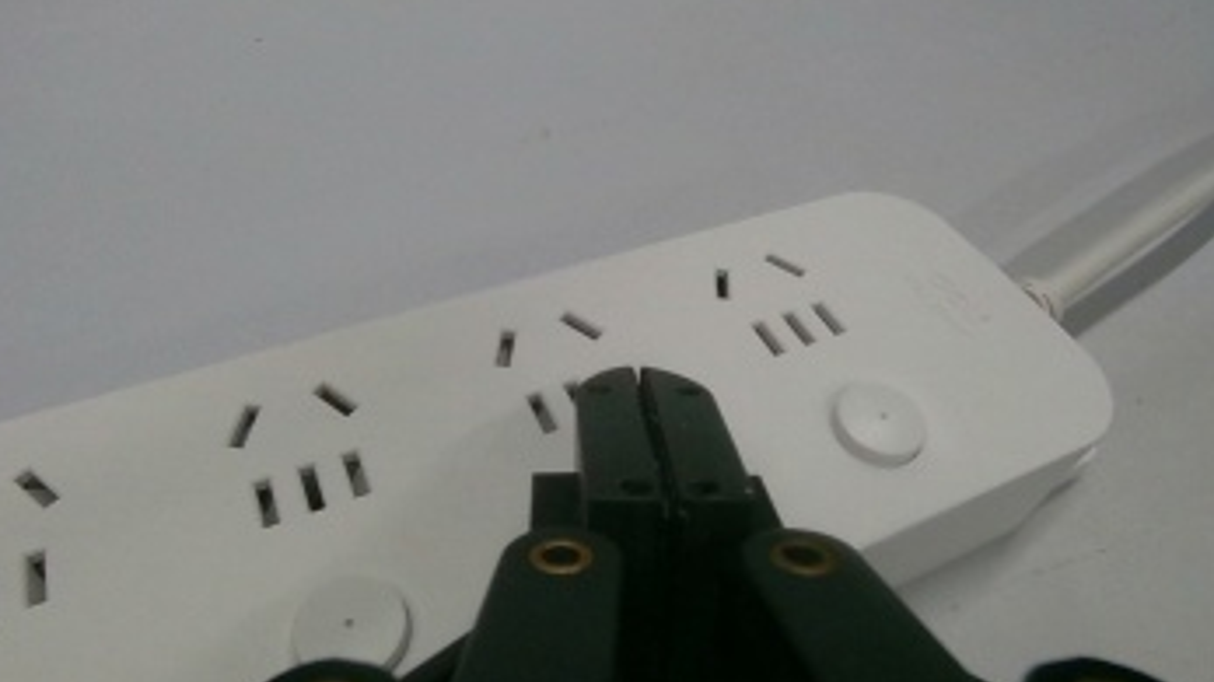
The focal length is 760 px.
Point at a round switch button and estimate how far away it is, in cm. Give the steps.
Location: (876, 417)
Opposite edges: (834, 426), (925, 426)
Apparent size = 925 − 834 = 91 px
True size ≈ 1.5 cm
Depth = focal length × true size ÷ apparent size = 760 × 1.5 ÷ 91 = 12.5 cm
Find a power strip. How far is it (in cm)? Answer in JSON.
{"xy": [89, 557], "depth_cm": 10.0}
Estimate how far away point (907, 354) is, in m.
0.131
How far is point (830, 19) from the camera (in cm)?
26.8
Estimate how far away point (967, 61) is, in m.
0.255
